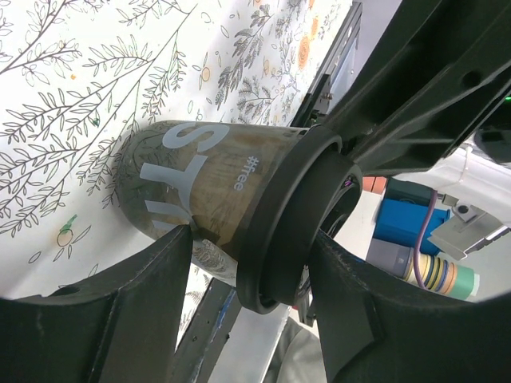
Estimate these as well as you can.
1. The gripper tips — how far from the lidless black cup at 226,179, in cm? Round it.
About 4 centimetres from the lidless black cup at 226,179.
